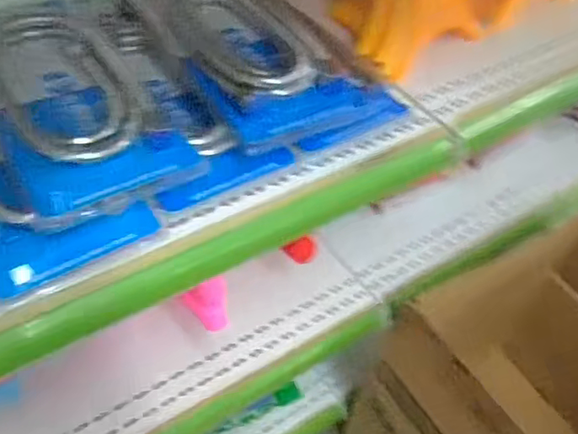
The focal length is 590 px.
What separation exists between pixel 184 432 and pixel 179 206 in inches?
14.66

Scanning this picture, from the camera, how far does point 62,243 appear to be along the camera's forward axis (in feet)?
1.437

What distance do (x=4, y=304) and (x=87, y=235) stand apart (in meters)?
0.076

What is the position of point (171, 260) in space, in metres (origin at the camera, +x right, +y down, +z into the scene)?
(-0.095, 0.036, 0.475)

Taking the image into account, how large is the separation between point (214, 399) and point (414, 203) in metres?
0.460

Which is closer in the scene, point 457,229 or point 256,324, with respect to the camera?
point 256,324

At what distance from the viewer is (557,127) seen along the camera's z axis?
48.64 inches

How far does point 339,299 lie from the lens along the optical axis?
0.850 m

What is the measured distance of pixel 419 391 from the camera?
33.40 inches

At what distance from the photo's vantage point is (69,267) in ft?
1.438

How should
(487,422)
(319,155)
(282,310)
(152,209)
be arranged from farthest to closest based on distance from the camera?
1. (282,310)
2. (487,422)
3. (319,155)
4. (152,209)

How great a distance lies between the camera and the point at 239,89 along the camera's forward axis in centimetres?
52.7

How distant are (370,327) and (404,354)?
6.0 centimetres

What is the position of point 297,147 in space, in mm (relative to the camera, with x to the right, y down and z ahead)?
(7, -63, 538)

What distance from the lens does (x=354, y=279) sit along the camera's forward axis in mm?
874

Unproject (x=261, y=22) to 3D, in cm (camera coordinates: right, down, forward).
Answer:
(-2.8, -19.9, 59.6)

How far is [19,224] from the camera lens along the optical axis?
0.425m

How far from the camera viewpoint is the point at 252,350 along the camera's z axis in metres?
0.784

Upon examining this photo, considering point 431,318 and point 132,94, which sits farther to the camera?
point 431,318

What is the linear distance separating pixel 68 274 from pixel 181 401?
0.349 m

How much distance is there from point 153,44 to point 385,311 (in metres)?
0.496

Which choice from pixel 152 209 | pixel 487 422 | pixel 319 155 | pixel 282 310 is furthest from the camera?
pixel 282 310

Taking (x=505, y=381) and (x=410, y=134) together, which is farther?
(x=505, y=381)
